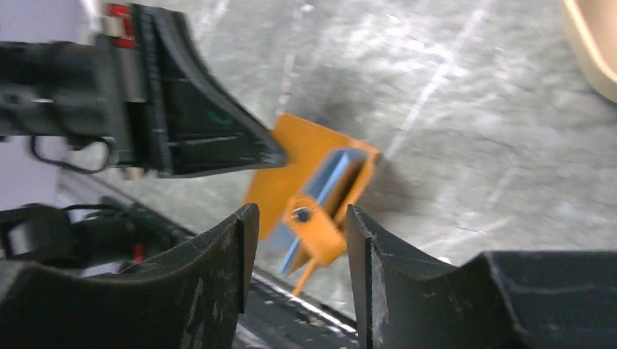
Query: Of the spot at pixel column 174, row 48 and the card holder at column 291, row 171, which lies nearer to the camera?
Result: the spot at pixel column 174, row 48
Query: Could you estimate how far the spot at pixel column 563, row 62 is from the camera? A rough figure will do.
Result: 184 millimeters
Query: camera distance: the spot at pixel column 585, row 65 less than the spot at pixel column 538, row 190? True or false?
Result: true
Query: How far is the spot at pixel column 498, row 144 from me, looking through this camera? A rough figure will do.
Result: 203 millimeters
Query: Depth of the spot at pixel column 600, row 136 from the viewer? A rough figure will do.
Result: 176 millimeters
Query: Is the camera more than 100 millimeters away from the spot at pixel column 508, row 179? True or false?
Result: true
